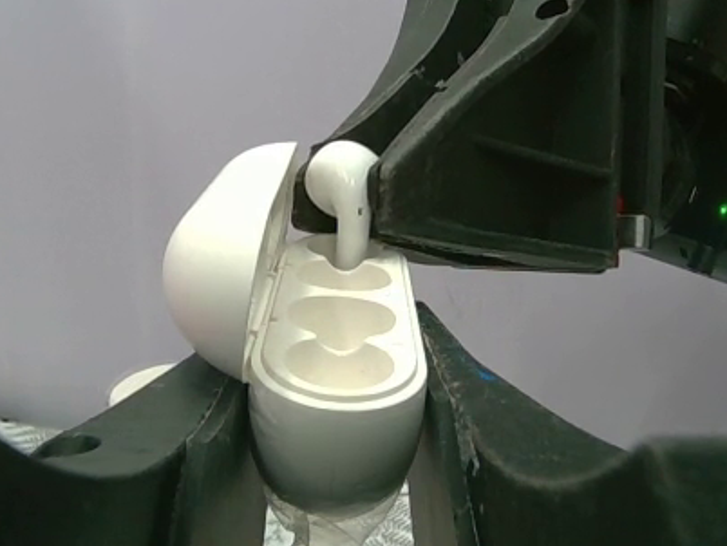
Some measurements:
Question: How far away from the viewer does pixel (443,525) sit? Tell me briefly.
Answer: Pixel (443,525) appears at a camera distance of 83 mm.

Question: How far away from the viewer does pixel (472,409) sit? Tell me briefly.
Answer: Pixel (472,409) appears at a camera distance of 88 mm.

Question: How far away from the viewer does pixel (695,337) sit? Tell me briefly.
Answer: Pixel (695,337) appears at a camera distance of 706 mm.

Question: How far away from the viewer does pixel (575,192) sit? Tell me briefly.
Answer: Pixel (575,192) appears at a camera distance of 180 mm.

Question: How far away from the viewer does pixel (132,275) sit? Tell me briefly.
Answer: Pixel (132,275) appears at a camera distance of 797 mm.

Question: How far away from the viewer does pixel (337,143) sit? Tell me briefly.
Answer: Pixel (337,143) appears at a camera distance of 139 mm.

